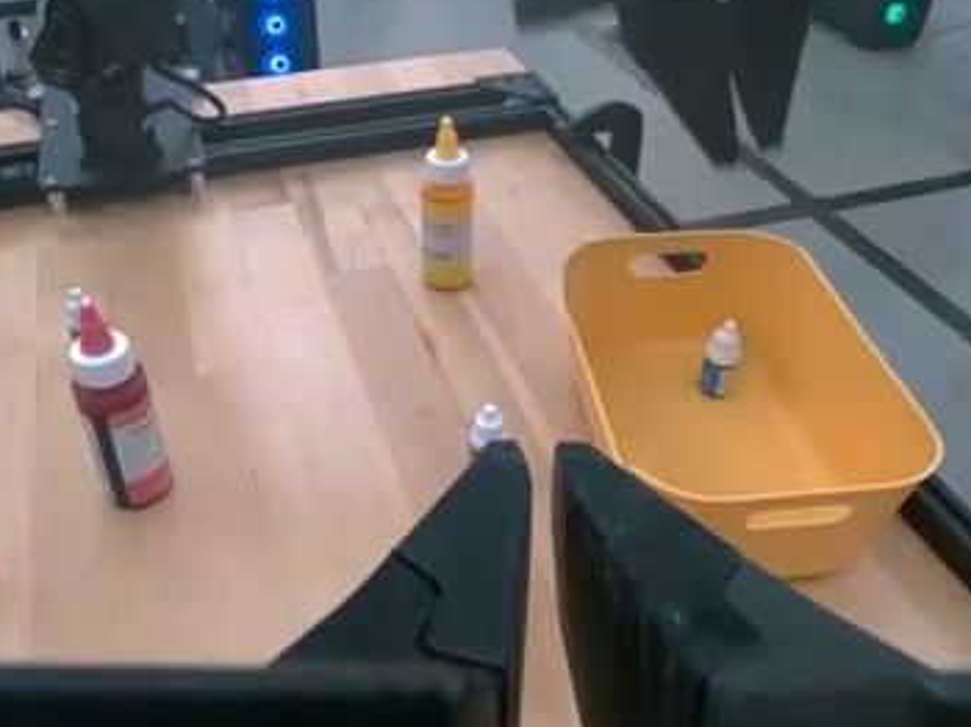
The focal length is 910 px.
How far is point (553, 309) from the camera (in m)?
0.611
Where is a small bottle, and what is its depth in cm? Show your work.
Position in the image: (109, 384)
Edges: (80, 414), (149, 392)
Apparent span = sqrt((149 - 80)**2 + (414 - 392)**2) = 72 px
Real span ~ 3.4 cm
Depth = focal length * real span / apparent span = 910 * 3.4 / 72 = 43.0 cm
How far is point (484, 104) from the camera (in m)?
0.835
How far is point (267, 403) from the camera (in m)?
0.537
